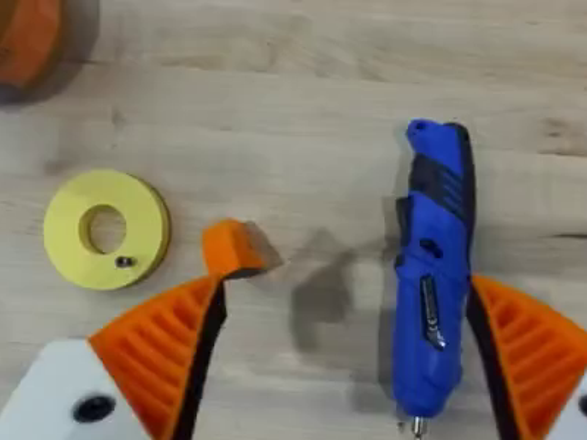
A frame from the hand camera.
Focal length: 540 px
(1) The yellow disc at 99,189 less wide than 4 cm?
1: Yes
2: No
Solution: 2: No
